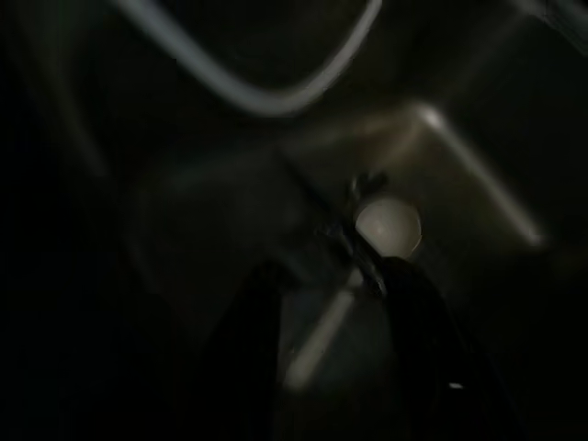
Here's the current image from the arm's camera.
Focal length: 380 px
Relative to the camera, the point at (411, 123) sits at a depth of 20.0 in.
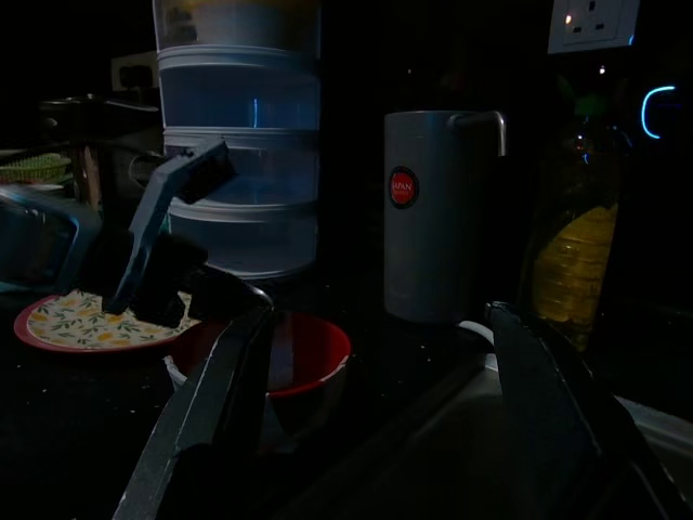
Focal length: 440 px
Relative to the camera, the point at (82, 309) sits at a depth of 19.1 in.
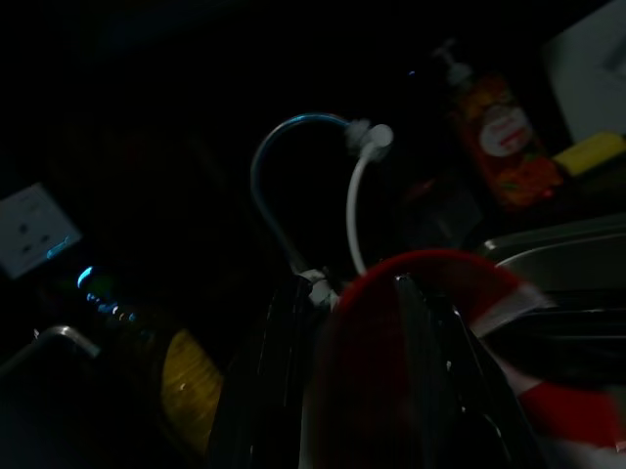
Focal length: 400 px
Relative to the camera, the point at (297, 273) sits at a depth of 20.9 in.
